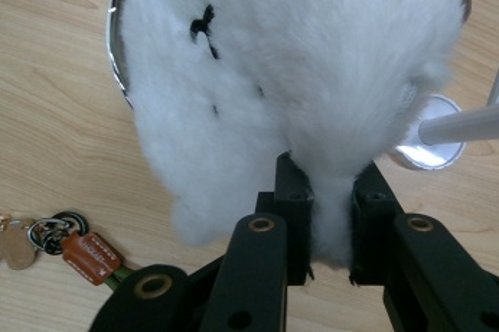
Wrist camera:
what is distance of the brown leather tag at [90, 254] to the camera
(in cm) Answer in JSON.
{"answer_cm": 21.4}
